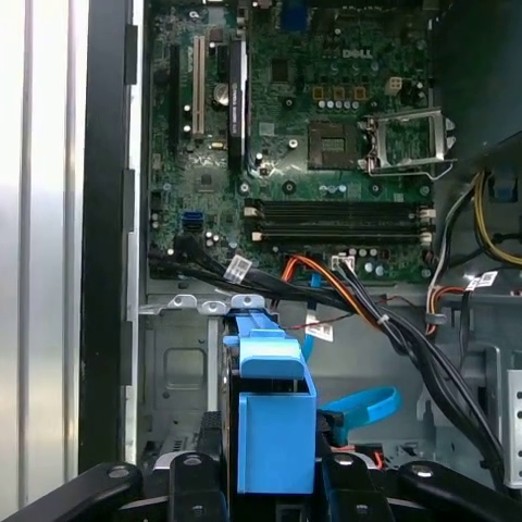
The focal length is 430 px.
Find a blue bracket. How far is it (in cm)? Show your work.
Position in the image: (276, 423)
Edges: (239, 405), (315, 399)
Apparent size = √((315 − 239)² + (405 − 399)²) = 76 px
Physical size ≈ 2.0 cm
Depth = focal length × physical size / apparent size = 430 × 2.0 / 76 = 11.3 cm
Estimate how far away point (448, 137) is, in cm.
35.1
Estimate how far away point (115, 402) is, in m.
0.21
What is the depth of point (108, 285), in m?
0.21
